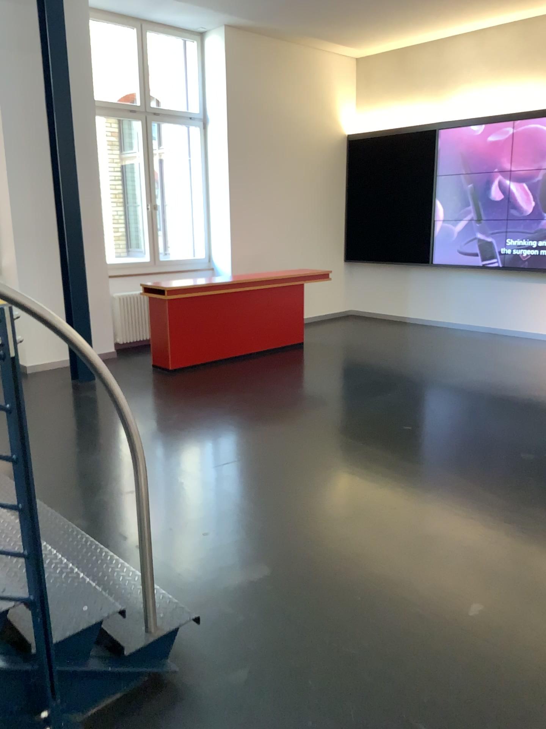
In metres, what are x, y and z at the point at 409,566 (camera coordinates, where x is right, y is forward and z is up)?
(0.63, 2.79, -0.96)

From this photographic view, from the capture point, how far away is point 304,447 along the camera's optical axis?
424 cm

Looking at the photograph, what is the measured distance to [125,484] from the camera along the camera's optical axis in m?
3.74

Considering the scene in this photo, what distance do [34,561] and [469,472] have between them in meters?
2.89

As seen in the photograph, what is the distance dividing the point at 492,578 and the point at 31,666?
192 cm

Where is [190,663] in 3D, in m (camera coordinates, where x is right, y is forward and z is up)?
(-0.29, 2.20, -1.11)

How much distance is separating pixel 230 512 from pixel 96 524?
0.71m

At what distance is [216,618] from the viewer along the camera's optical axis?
2.44 m

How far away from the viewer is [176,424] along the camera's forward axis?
4.61 m

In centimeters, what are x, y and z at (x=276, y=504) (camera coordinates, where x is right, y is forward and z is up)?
(2, 342, -83)

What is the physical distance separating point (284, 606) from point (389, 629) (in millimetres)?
431

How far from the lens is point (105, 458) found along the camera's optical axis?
4184 millimetres

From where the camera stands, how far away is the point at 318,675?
2139 millimetres

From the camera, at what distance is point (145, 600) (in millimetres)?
2094

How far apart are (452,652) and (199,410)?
301 centimetres

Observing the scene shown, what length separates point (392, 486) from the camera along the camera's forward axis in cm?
362

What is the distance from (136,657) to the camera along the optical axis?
2.04 metres
